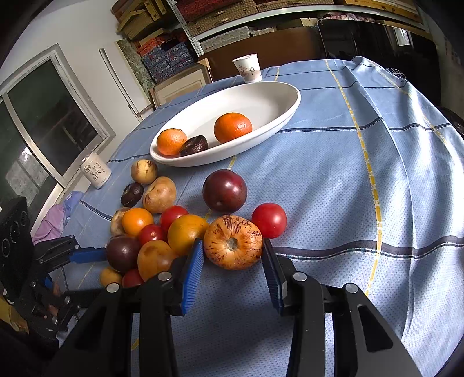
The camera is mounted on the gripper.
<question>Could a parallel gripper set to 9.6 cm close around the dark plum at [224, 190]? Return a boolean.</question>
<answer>True</answer>
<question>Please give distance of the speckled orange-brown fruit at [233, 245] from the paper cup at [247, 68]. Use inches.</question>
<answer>18.9 in</answer>
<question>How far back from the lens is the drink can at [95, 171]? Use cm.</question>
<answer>35.0 cm</answer>
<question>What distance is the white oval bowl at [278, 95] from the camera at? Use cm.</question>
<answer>27.0 cm</answer>
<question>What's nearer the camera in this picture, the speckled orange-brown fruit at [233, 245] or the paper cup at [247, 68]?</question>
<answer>The speckled orange-brown fruit</answer>
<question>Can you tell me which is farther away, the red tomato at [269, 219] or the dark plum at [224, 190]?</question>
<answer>The dark plum</answer>
